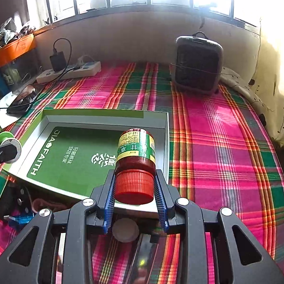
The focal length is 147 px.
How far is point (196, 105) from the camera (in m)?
0.29
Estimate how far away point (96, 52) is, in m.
0.48
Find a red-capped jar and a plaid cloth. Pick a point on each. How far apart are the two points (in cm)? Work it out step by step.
Red-capped jar: at (135, 161), depth ≈ 10.1 cm
Plaid cloth: at (217, 144), depth ≈ 21.7 cm
Gap across the image ≈ 14.0 cm
Depth gap = 21.7 - 10.1 = 11.6 cm
Straight-line distance = sqrt(gap across the image^2 + depth gap^2) = sqrt(14.0^2 + 11.6^2) = 18.2 cm
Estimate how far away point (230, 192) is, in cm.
15.9
